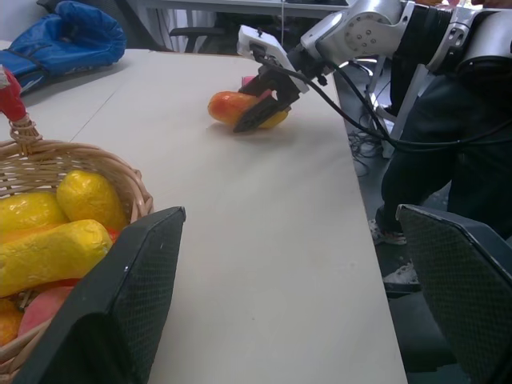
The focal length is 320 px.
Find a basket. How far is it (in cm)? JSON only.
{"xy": [34, 163], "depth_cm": 27.4}
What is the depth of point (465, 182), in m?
0.781
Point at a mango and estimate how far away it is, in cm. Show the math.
Pixel: (62, 252)
Opposite edges: (46, 231), (58, 279)
Size in pixels = √((58 − 46)² + (279 − 231)²) = 49 px
Actual size ≈ 3.1 cm
Distance from the camera = focal length × actual size / size in pixels = 320 × 3.1 / 49 = 20.2 cm
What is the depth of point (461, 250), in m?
0.071
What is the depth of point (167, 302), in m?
0.081
